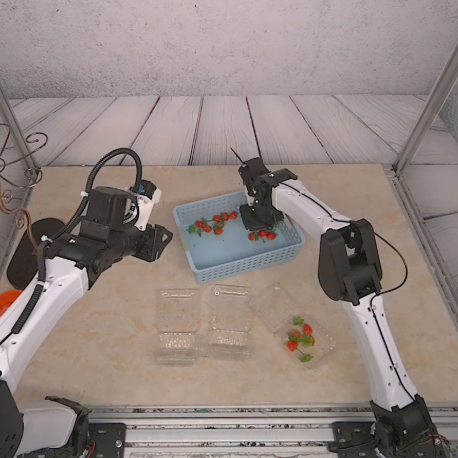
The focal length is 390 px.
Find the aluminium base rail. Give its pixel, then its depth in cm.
(156, 435), 76.4 cm
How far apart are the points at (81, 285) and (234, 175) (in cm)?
75.8
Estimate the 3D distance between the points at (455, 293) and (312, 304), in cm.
39.1
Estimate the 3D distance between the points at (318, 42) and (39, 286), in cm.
84.7
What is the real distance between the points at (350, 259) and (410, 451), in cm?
35.1
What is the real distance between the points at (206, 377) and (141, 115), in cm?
70.9
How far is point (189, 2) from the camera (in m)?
0.897
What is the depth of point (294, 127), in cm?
116.5
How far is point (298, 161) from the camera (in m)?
1.264
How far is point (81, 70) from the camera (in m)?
1.022
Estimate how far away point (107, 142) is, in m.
1.198
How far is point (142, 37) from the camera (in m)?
0.959
